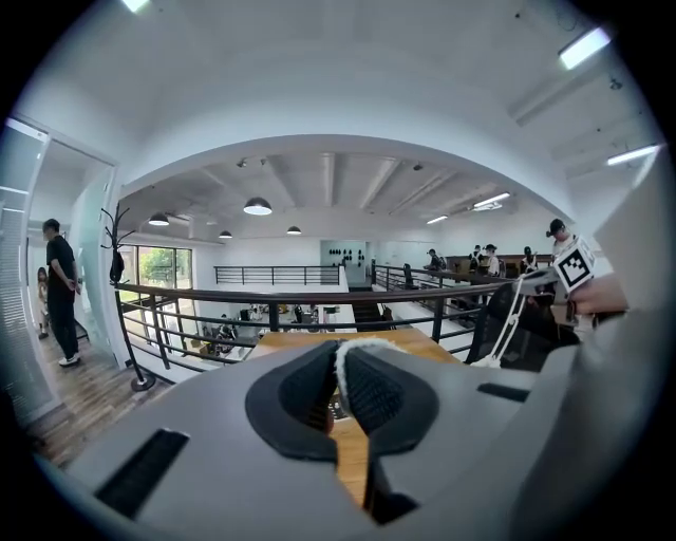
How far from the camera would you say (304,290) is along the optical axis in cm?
679.7

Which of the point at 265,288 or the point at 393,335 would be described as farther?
the point at 265,288

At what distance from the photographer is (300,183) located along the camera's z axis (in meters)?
4.630

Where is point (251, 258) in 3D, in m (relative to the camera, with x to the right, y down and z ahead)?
(-3.704, -0.304, 6.571)

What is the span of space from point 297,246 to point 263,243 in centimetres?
152.2

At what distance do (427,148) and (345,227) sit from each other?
19.448ft

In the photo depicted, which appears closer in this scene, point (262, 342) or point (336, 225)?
point (262, 342)

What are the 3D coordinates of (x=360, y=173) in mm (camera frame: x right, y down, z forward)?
(735, -2672, 4237)

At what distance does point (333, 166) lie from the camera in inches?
146.18

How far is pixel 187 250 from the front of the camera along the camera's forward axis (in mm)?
5058

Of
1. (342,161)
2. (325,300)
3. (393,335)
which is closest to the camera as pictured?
(393,335)

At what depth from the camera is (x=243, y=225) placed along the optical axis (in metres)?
6.305

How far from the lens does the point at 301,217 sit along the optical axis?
6612mm

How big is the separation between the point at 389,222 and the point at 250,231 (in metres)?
6.218

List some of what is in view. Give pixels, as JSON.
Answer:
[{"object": "white cord", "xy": [341, 364]}]

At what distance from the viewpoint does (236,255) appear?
646.6 centimetres

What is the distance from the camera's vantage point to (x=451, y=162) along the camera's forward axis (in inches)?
44.60

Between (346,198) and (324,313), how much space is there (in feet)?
16.375
